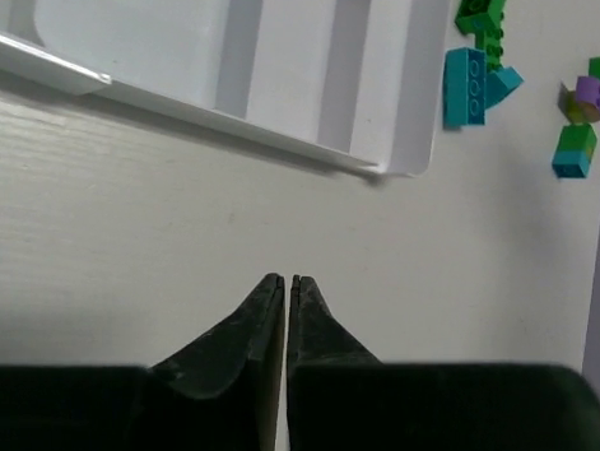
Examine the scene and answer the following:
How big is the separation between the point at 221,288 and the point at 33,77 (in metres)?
0.14

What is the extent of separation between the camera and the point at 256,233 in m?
0.31

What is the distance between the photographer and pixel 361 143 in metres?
0.36

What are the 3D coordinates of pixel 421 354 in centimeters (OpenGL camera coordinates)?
(10.6, -11.4, -43.6)

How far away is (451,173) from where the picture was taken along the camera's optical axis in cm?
44.7

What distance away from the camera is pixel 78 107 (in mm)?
232

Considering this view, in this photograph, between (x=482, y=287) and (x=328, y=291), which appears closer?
(x=328, y=291)

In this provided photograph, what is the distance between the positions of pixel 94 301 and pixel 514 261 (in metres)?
0.45

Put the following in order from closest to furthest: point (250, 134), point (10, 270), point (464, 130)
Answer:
point (10, 270) → point (250, 134) → point (464, 130)

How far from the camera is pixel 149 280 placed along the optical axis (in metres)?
0.26

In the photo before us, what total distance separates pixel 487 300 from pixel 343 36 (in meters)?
0.32

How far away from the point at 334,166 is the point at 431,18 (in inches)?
5.49

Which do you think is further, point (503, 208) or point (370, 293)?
point (503, 208)

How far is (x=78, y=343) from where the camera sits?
0.24m

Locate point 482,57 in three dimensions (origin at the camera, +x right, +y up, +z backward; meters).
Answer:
(0.157, 0.144, -0.427)

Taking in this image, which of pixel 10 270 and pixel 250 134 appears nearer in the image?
pixel 10 270

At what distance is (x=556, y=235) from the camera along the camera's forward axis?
0.62m

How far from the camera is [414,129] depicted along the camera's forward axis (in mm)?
371

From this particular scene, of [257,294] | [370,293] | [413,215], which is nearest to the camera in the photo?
[257,294]

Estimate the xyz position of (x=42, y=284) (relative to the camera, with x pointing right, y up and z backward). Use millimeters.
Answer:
(-117, -27, -227)

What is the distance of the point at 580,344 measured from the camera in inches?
27.87

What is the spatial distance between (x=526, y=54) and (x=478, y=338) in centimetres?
30.5

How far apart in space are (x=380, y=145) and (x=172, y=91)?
172 mm
